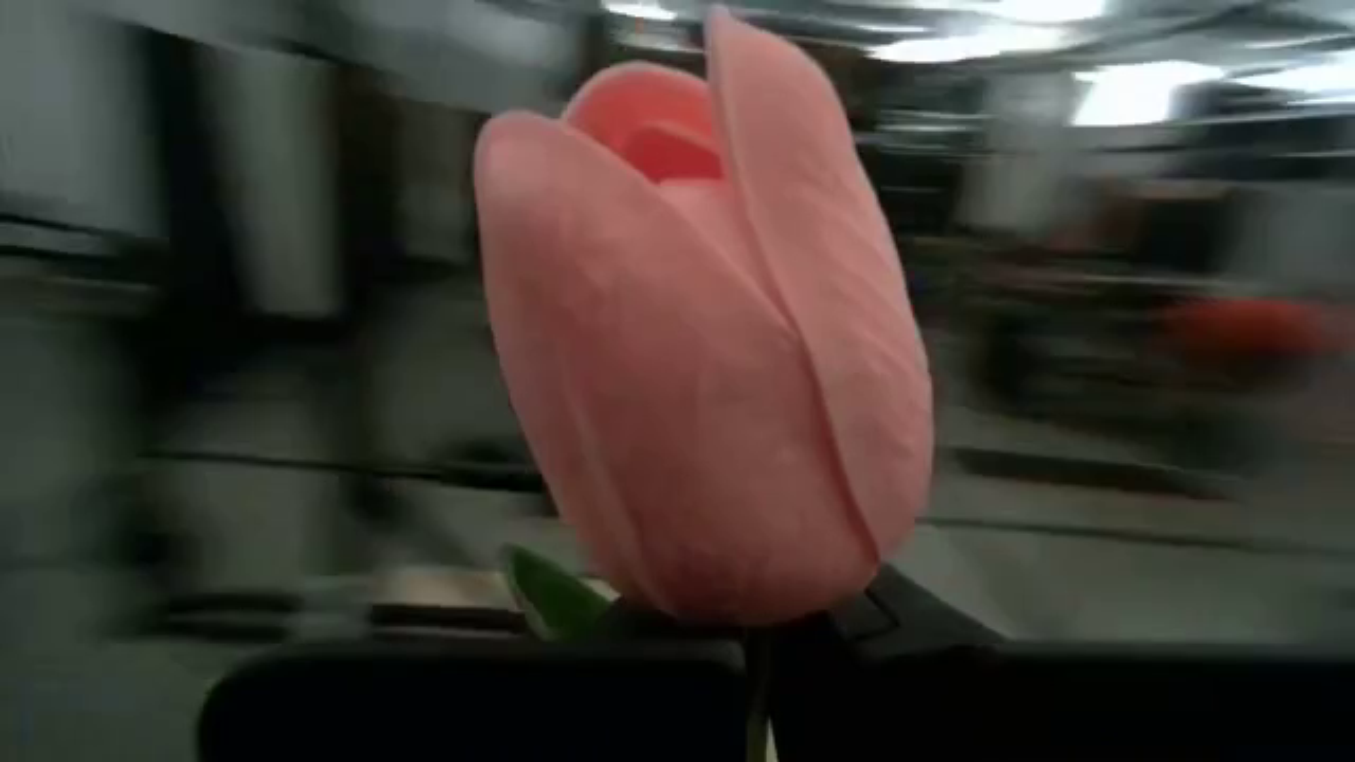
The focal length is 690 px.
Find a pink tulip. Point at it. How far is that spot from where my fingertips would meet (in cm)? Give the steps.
Where the fingertips would meet: pixel (750, 501), depth ≈ 10.9 cm
Pink tulip: pixel (710, 339), depth ≈ 7.1 cm
Ahead = object depth − fingertip depth = 7.1 − 10.9 = -3.8 cm
Right of the fingertips ≈ -0.8 cm
Down from the fingertips ≈ -2.3 cm
Total distance = √(ahead² + right² + down²) = √((-3.8)² + (-0.8)² + (-2.3)²) = 4.5 cm
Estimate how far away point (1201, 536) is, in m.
3.086
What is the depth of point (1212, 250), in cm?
413.8
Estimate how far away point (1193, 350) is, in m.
4.109
